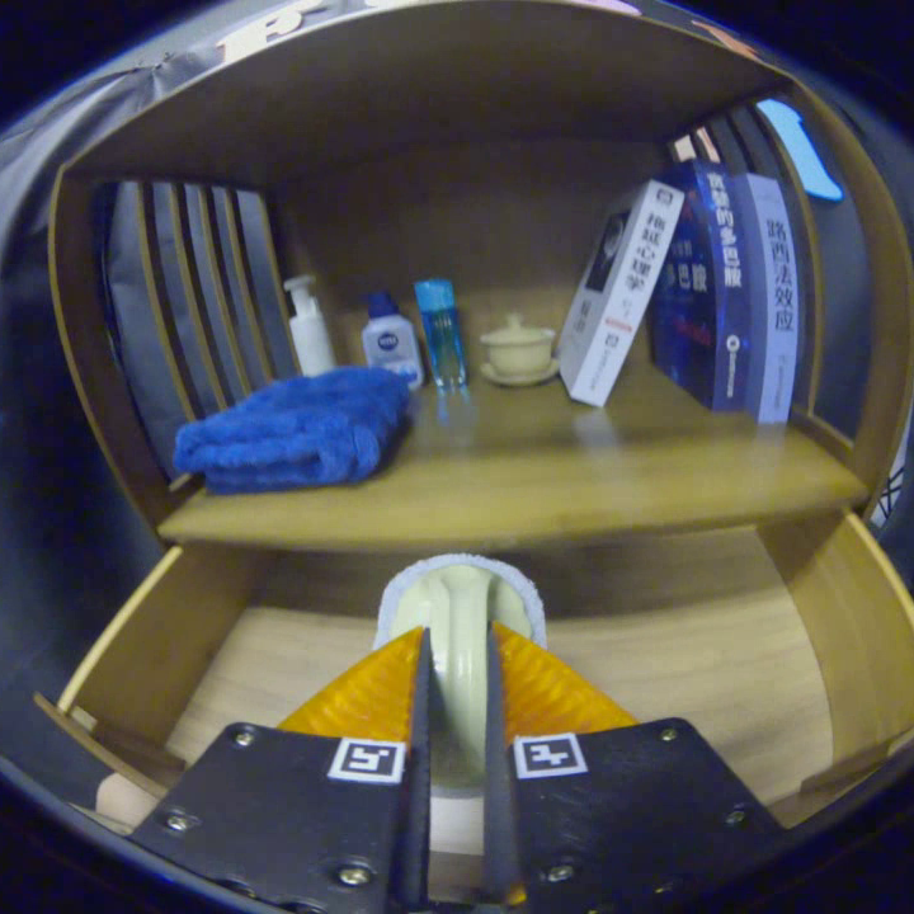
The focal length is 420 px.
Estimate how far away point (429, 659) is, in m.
0.121
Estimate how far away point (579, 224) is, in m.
0.402
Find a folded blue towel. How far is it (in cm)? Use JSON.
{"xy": [297, 430], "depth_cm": 27.8}
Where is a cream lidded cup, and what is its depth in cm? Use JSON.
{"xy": [518, 348], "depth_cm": 39.6}
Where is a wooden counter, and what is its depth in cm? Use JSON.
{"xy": [526, 490], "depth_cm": 25.7}
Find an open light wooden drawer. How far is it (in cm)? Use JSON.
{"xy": [767, 686], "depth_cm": 19.3}
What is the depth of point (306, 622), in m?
0.335
